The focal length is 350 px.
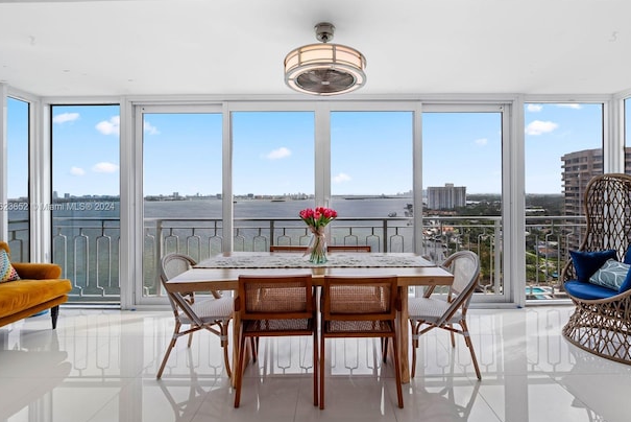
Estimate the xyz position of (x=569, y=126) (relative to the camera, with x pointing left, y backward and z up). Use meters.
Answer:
(-3.12, -4.27, 1.03)

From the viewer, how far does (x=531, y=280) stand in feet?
14.6

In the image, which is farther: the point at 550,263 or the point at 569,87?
the point at 550,263

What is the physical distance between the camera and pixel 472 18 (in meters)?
2.42

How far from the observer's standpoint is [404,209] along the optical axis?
420cm

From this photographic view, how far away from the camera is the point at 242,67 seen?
3304mm

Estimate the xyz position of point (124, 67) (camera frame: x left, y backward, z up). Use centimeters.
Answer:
(178, -329, 134)

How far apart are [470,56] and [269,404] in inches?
124

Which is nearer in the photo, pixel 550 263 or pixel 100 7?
pixel 100 7

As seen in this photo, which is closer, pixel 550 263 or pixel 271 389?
pixel 271 389

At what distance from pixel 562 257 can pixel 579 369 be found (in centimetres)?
233

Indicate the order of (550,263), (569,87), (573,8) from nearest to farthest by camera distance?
(573,8) → (569,87) → (550,263)

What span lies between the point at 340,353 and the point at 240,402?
97cm

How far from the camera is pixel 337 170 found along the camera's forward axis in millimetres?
4129

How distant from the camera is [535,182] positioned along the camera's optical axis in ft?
13.9

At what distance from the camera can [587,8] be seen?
229 cm

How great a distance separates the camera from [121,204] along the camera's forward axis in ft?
13.6

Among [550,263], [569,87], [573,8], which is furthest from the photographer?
[550,263]

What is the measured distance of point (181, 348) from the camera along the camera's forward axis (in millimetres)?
3032

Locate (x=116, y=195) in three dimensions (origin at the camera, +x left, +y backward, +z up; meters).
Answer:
(2.44, -4.34, 0.19)

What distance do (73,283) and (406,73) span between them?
477 centimetres

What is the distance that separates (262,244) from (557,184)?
3.80m

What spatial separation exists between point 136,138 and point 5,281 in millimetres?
1918
